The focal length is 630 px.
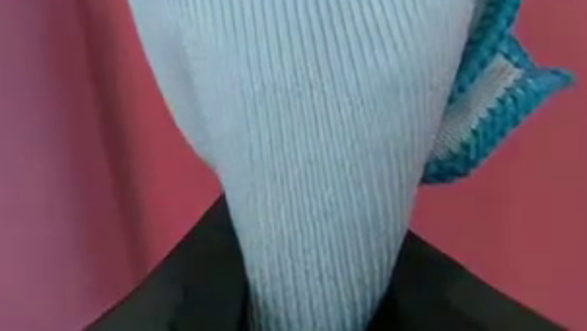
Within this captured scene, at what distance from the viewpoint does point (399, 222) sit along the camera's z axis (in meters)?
0.080

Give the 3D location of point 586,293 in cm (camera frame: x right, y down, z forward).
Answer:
(6.5, 2.8, 15.2)

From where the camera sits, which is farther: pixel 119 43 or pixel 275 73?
pixel 119 43

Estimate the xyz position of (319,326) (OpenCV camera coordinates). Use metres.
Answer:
(0.003, 0.019, 0.077)

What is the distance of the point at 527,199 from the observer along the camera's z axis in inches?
5.93

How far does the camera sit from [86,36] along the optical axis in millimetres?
162

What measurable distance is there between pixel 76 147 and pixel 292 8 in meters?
0.101

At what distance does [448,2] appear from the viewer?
3.05 inches

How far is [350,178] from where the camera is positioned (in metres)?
0.076

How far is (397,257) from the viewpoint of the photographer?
78 millimetres

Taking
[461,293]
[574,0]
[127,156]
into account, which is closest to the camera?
[461,293]

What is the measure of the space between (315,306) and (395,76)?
0.029 m

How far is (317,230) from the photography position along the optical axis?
0.076 metres

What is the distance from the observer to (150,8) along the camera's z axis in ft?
0.267

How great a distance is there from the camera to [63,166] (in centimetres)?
15.2

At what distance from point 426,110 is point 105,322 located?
0.045 m

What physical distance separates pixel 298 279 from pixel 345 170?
14 millimetres

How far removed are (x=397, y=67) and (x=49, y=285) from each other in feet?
0.343

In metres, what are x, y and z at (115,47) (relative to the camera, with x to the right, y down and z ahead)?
(-0.047, -0.031, 0.162)

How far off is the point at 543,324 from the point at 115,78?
0.128 meters

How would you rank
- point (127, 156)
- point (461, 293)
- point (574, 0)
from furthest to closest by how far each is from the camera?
1. point (127, 156)
2. point (574, 0)
3. point (461, 293)

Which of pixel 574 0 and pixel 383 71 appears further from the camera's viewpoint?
pixel 574 0

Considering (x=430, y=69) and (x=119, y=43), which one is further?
(x=119, y=43)
